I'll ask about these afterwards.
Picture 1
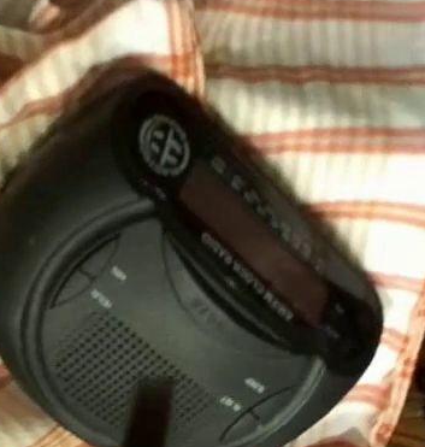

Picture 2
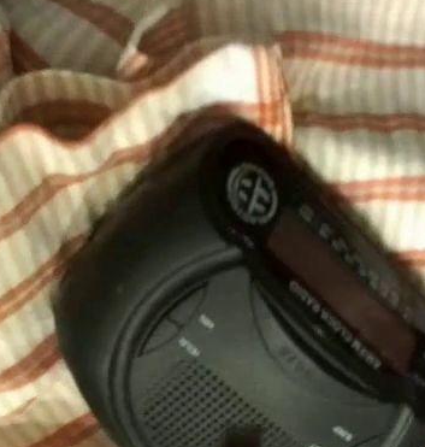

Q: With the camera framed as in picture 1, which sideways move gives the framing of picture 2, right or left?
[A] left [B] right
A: A
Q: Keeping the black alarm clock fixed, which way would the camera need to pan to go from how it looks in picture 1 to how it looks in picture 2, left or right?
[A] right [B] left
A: B
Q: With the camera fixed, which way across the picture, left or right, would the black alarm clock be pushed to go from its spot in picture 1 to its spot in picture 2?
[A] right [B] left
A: A
